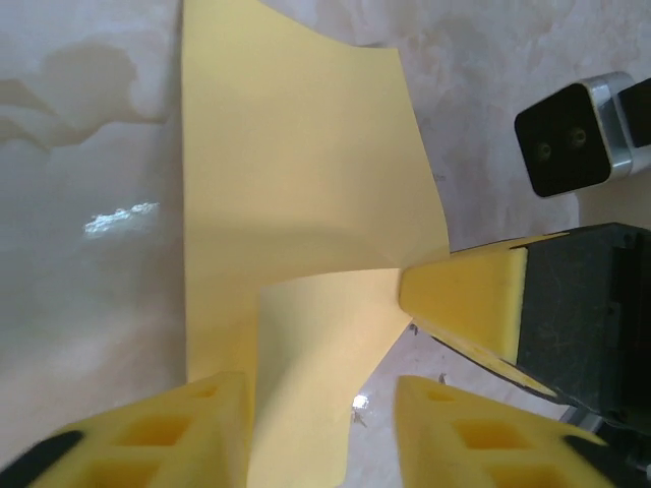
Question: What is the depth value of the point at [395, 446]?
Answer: Somewhere near 20cm.

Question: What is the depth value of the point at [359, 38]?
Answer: Somewhere near 18cm.

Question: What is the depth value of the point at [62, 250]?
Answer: Somewhere near 12cm.

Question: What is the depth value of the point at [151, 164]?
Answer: Somewhere near 13cm.

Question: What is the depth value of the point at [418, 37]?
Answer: Somewhere near 20cm.

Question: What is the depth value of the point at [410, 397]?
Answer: Somewhere near 8cm.

